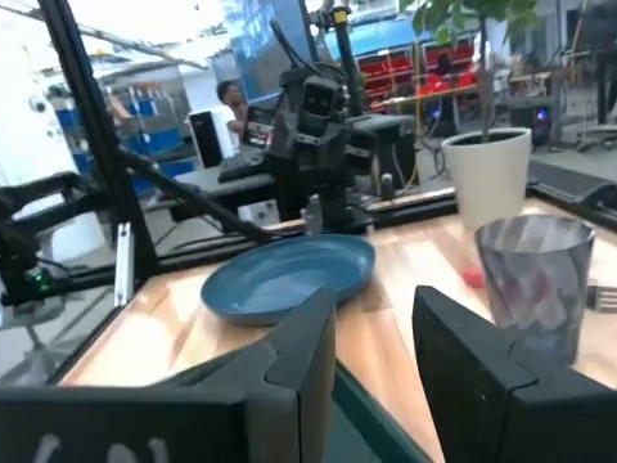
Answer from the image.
(1) I'm trying to figure out if the spot at pixel (499,254) or the spot at pixel (136,192) is closer to the camera. Which?
Solution: The spot at pixel (499,254).
(2) Work out how far the spot at pixel (266,163) is from the spot at pixel (499,254).
Solution: 1.15 m.
(3) Distance from camera: which is greater, the spot at pixel (176,184) or the spot at pixel (4,77)?
Solution: The spot at pixel (4,77).
(4) the depth at the spot at pixel (266,163)?
Solution: 1.40 m.
(5) Let me know the depth of the spot at pixel (28,153).
Solution: 3.96 m.
(6) The spot at pixel (28,153) is how far from the spot at pixel (136,192)?
Solution: 3.92 m.
(7) Estimate the camera's range to the spot at pixel (144,63).
Solution: 4.45 m.
